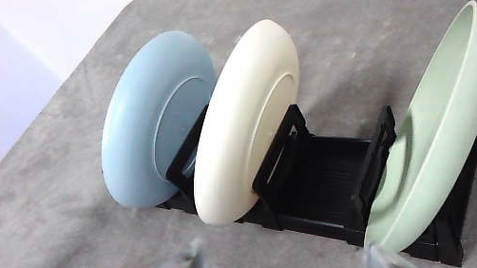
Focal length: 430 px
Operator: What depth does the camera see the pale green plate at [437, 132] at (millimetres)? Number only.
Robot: 236
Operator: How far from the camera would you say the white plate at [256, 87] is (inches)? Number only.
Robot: 13.0
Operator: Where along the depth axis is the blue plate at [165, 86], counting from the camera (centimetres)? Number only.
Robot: 42.8
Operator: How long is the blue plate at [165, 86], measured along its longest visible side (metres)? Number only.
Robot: 0.191
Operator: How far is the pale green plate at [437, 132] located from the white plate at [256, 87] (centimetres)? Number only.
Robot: 14.9
